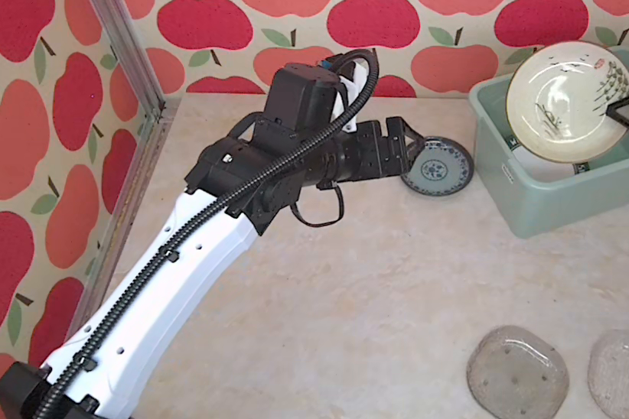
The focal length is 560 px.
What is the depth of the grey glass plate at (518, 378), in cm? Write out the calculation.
Actual size ≈ 14.6 cm
Endpoints: (484, 411), (551, 345)
Size in the image = sqrt((551 - 484)^2 + (411 - 345)^2) = 94 px
Distance from the camera = focal length * actual size / size in the image = 560 * 14.6 / 94 = 87.0 cm
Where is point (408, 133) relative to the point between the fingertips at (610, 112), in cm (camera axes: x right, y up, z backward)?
-28.9, -3.5, 13.4
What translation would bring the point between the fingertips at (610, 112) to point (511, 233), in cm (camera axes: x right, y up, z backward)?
-9.0, -20.4, -23.3
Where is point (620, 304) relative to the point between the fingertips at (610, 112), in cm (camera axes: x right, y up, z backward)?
7.6, -31.2, -15.1
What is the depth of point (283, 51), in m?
1.169
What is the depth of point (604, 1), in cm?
108.8
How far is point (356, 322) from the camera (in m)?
0.921
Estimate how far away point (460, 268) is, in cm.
98.4
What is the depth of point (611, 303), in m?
0.944
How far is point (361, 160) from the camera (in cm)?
63.0
